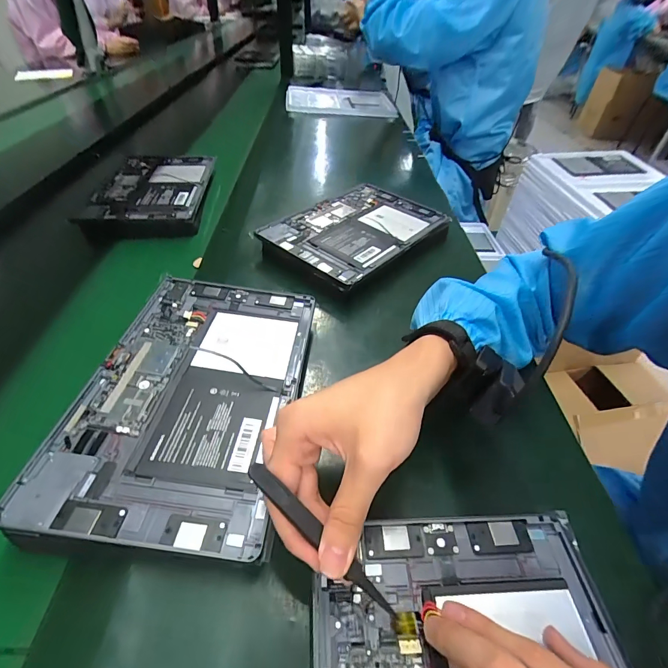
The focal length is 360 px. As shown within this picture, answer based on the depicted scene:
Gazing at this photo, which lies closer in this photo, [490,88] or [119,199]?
[119,199]

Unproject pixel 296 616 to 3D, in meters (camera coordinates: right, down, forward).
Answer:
(-0.024, 0.182, 0.231)

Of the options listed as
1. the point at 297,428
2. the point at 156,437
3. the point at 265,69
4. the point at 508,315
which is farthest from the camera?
the point at 265,69

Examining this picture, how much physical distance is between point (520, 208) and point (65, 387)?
1037 millimetres

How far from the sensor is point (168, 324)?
1.154 feet

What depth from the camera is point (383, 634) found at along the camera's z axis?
19.8 centimetres

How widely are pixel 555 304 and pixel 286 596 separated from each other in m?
0.318

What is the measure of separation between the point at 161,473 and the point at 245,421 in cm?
6.6

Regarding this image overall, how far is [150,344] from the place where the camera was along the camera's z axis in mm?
329

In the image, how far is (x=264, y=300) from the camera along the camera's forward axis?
0.387m

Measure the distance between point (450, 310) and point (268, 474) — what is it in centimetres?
18.3

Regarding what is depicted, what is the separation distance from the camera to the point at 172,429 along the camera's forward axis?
27.3 centimetres

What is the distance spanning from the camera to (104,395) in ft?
0.951

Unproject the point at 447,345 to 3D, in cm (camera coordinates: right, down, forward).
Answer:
(8.1, 0.8, 25.7)

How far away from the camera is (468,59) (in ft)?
2.811

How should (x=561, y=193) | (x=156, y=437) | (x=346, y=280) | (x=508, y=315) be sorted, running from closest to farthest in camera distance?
(x=156, y=437)
(x=508, y=315)
(x=346, y=280)
(x=561, y=193)

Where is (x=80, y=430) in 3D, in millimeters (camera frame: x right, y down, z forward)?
(-188, 71, 266)

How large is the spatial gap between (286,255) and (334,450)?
1.009ft

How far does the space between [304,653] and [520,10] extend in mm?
1176

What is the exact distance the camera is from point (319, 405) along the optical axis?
0.674 feet

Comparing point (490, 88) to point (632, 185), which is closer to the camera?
point (632, 185)

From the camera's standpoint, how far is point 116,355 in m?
0.315

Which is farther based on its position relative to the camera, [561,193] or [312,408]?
[561,193]
